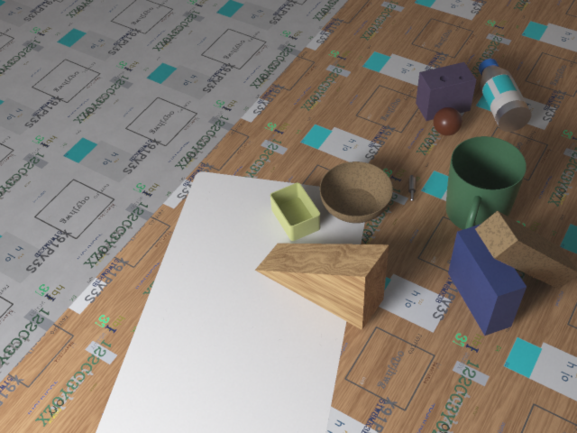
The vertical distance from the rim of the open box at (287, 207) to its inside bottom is 1.2 inches.
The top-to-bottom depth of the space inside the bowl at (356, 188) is 1.4 inches.
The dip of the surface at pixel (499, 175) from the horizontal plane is 87 degrees.
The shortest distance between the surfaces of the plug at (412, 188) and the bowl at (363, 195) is 1.4 inches.
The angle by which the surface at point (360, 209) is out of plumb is 90 degrees.
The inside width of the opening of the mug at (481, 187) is 3.6 inches.
